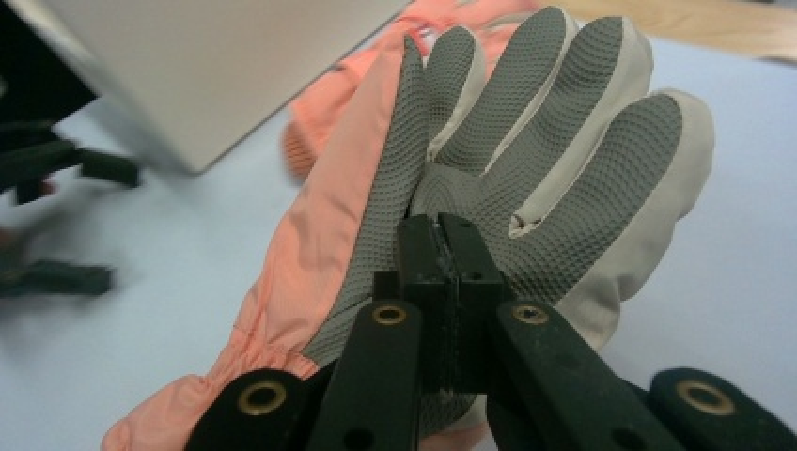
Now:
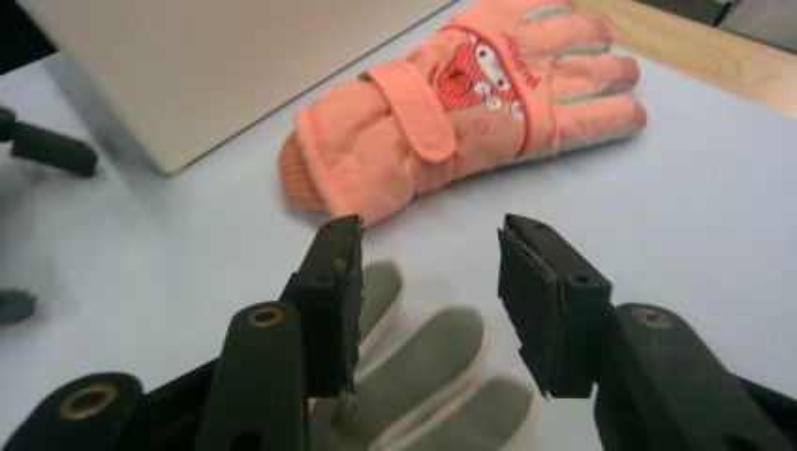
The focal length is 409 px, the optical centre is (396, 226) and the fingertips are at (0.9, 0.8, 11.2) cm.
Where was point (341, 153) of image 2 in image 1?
[326, 125]
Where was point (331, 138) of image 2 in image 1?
[319, 113]
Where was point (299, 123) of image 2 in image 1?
[294, 111]
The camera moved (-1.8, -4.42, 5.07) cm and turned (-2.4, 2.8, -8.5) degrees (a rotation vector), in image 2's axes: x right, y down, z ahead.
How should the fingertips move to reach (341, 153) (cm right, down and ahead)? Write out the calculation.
Match in image 1: (326, 125)
Lens distortion: small
With the camera's turn undone = (326, 125) rotated by (2.4, -2.8, 8.5) degrees = (322, 95)
Shift in y = 95 − 153 = -58 px
Pixels from centre = 95 − 226 = -131 px
Depth = (focal length × move down − pixels from centre × move ahead) ÷ shift = (409 × (-4.42) − (-131) × 5.07) ÷ (-58) = (-1807.78 − (-664.17)) ÷ (-58) = -1143.61 ÷ (-58) = 19.7 cm
Right of the camera = (x − centre x) × depth ÷ focal length = (341 − 396) × 19.7 ÷ 409 = -2.6 cm
Down from the camera = (y − centre y) × depth ÷ focal length = (153 − 226) × 19.7 ÷ 409 = -3.5 cm
Offset = (right, down, depth) − fingertips = (-2.6, -3.5, 19.7) − (0.9, 0.8, 11.2) = (-3.5, -4.3, 8.5) cm
Between the fingers? no
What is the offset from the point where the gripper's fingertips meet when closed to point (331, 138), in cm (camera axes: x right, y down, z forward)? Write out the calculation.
Match in image 1: (319, 113)
Lens distortion: small
With the camera's turn undone = (319, 113) rotated by (2.4, -2.8, 8.5) degrees = (316, 81)
Shift in y = 81 − 138 = -57 px
Pixels from centre = 81 − 226 = -145 px
Depth = (focal length × move down − pixels from centre × move ahead) ÷ shift = (409 × (-4.42) − (-145) × 5.07) ÷ (-57) = (-1807.78 − (-735.15)) ÷ (-57) = -1072.63 ÷ (-57) = 18.8 cm
Right of the camera = (x − centre x) × depth ÷ focal length = (331 − 396) × 18.8 ÷ 409 = -3.0 cm
Down from the camera = (y − centre y) × depth ÷ focal length = (138 − 226) × 18.8 ÷ 409 = -4.0 cm
Offset = (right, down, depth) − fingertips = (-3.0, -4.0, 18.8) − (0.9, 0.8, 11.2) = (-3.9, -4.8, 7.6) cm
Between the fingers? no
